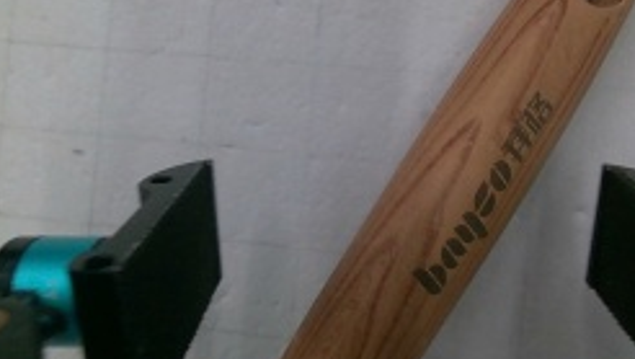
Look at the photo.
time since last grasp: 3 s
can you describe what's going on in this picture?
a long brown piece with a wood grain pattern and dark printed lettering lies diagonally on a pale surface with faint grid lines. black gripper jaws show at the left and right edges, with a shiny teal part next to the left one.
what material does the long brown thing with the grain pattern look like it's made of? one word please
wood
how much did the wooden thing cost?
can't tell from the photo
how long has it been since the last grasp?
3 seconds
What distance is the handle near column 476, row 156 from the camera at?
roughly 9.5 cm
